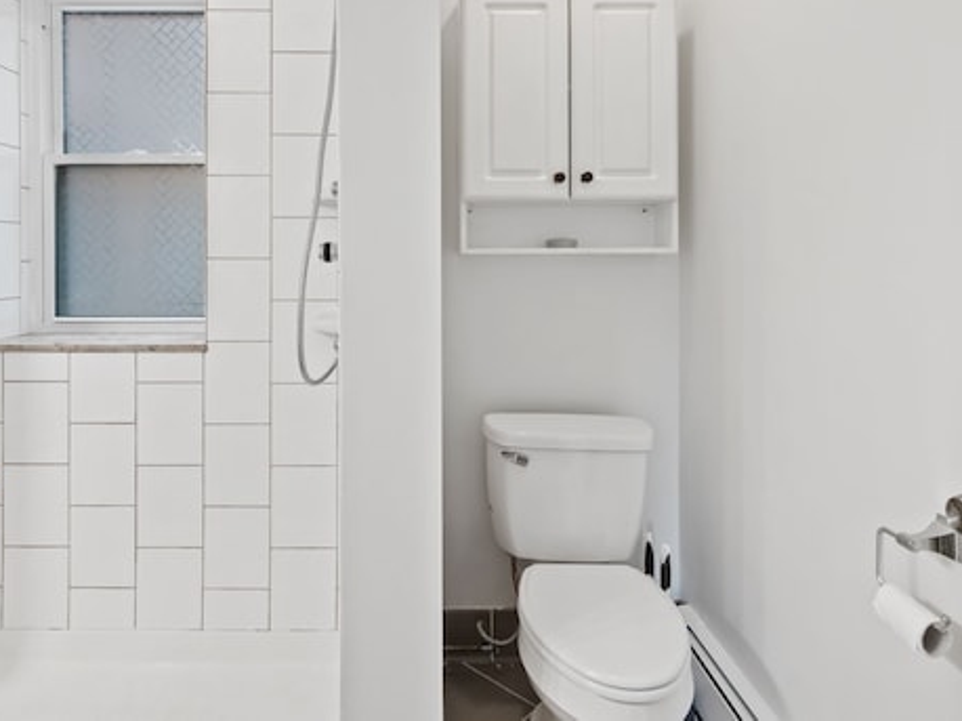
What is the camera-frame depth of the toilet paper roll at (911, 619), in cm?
101.1
